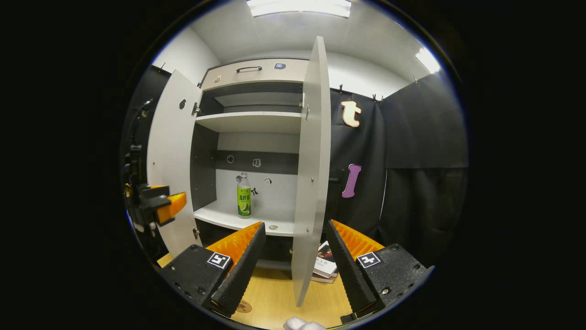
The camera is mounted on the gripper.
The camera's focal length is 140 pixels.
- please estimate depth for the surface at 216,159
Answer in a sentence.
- The camera is 69.2 cm from the surface at 216,159.
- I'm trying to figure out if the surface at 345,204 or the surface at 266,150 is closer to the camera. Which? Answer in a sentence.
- Pretty sure it's the surface at 266,150.
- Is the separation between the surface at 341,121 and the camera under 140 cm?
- yes
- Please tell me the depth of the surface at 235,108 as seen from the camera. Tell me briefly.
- 65.6 cm.
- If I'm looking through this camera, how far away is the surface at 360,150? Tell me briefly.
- Roughly 95.4 cm from the viewpoint.
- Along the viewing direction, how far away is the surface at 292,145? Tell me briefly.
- 69.9 cm.
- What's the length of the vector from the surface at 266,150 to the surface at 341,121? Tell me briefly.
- Close to 64.6 cm.
